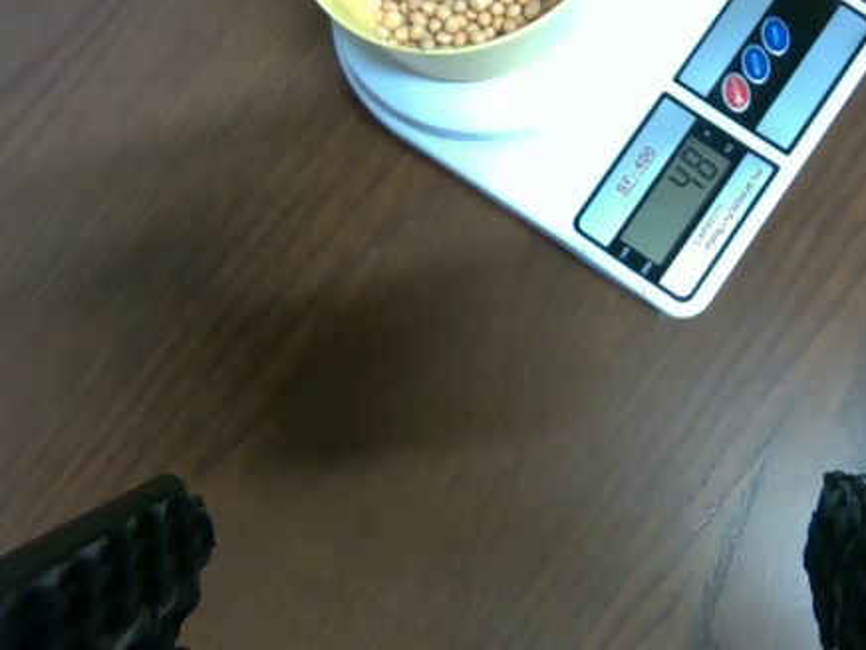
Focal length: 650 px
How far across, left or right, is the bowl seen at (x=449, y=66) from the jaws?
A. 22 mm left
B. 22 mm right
A. 22 mm left
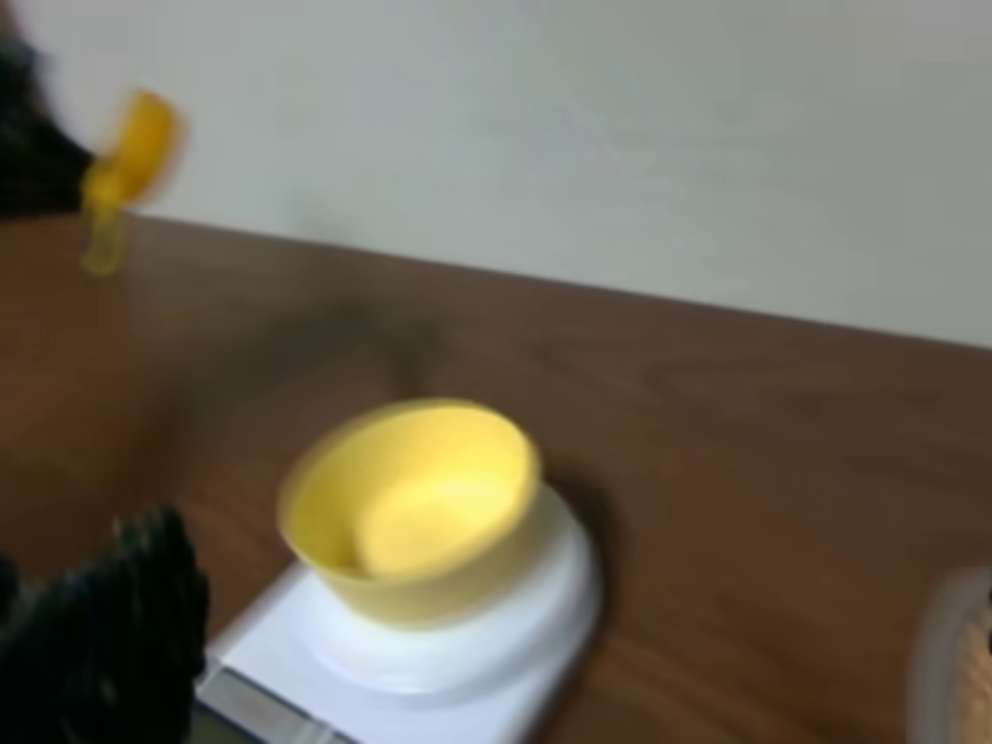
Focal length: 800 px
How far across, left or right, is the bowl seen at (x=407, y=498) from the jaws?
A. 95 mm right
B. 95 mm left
B. 95 mm left
